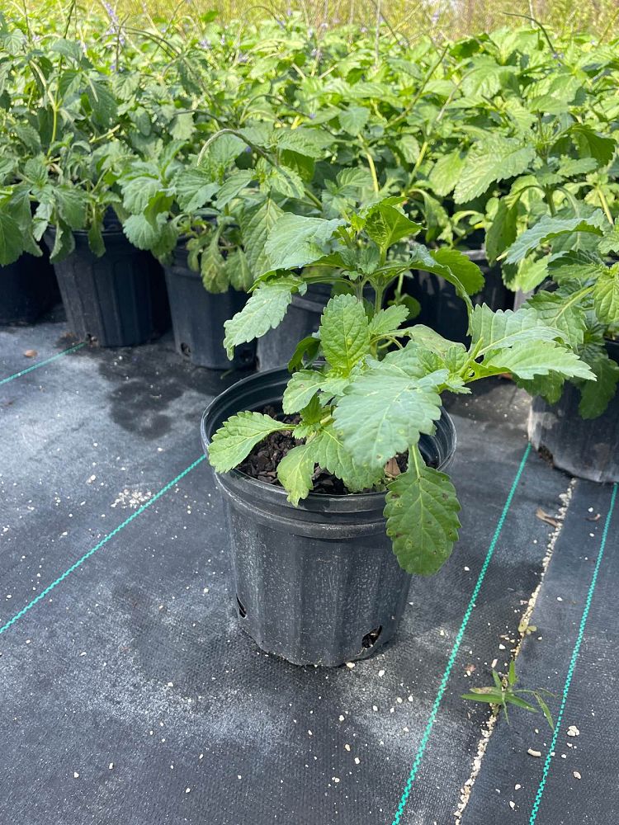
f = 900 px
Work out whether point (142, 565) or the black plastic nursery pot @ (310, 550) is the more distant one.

point (142, 565)

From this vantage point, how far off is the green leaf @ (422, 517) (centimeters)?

53.0 centimetres

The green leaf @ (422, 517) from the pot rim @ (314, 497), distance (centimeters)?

7.6 centimetres

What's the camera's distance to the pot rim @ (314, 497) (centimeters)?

57.0 centimetres

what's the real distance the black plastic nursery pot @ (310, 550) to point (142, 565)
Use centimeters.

21.5 centimetres

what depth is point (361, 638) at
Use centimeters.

66.3 centimetres

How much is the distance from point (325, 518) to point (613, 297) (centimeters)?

27.7 centimetres

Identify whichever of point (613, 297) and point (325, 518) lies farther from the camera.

point (613, 297)

